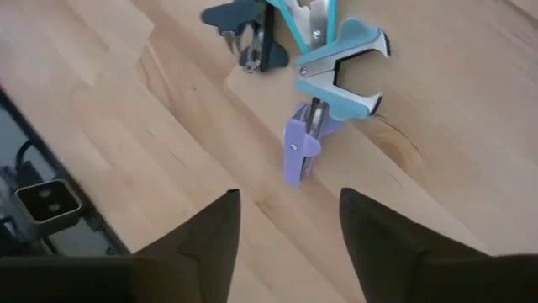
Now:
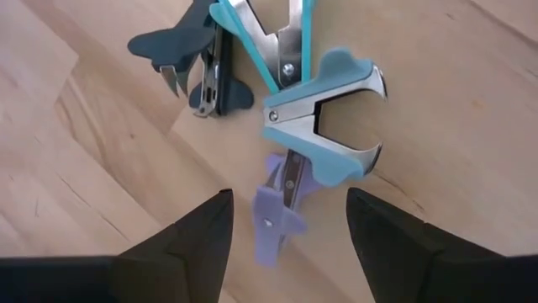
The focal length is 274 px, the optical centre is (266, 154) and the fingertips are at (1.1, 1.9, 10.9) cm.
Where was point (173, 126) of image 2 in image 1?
[225, 82]
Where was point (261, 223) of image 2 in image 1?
[289, 148]
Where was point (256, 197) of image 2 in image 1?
[286, 129]
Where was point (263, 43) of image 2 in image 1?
[298, 13]
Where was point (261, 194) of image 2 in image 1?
[290, 124]
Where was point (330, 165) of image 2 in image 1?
[343, 108]
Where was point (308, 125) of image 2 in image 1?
[329, 78]
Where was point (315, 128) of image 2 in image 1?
[334, 80]
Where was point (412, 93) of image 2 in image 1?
[414, 53]
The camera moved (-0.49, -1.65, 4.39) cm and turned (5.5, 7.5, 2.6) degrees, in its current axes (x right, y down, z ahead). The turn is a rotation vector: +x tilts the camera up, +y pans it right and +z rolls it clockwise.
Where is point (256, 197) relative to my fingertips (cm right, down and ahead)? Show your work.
Same point in image 1: (286, 129)
Lens distortion: small
Corrected for the turn = (286, 129) rotated by (-5.5, -7.5, -2.6) degrees = (250, 155)
Disparity in y = 155 - 197 = -42 px
Pixels from centre = 155 - 154 = 1 px
Depth = (focal length * move down - pixels from centre * move ahead) / disparity = (274 * (-1.65) - 1 * 4.39) / (-42) = (-452.1 - 4.39) / (-42) = -456.49 / (-42) = 10.9 cm
Right of the camera = (x - centre x) * depth / focal length = (256 - 266) * 10.9 / 274 = -0.4 cm
Down from the camera = (y - centre y) * depth / focal length = (197 - 154) * 10.9 / 274 = 1.7 cm
Offset = (right, down, depth) - fingertips = (-0.4, 1.7, 10.9) - (1.1, 1.9, 10.9) = (-1.5, -0.2, 0.0) cm
If I closed now, would that point be between the fingertips? yes
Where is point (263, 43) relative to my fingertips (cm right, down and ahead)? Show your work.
Same point in image 1: (298, 13)
Lens distortion: small
Corrected for the turn = (298, 13) rotated by (-5.5, -7.5, -2.6) degrees = (256, 45)
Disparity in x = 256 - 263 = -7 px, too small to triangulate
Depth by eye: about 12.3 cm
Right of the camera = (x - centre x) * depth / focal length = (263 - 266) * 12.3 / 274 = -0.1 cm
Down from the camera = (y - centre y) * depth / focal length = (43 - 154) * 12.3 / 274 = -5.0 cm
Offset = (right, down, depth) - fingertips = (-0.1, -5.0, 12.3) - (1.1, 1.9, 10.9) = (-1.2, -6.9, 1.4) cm
If I closed now, would that point be between the fingertips? no
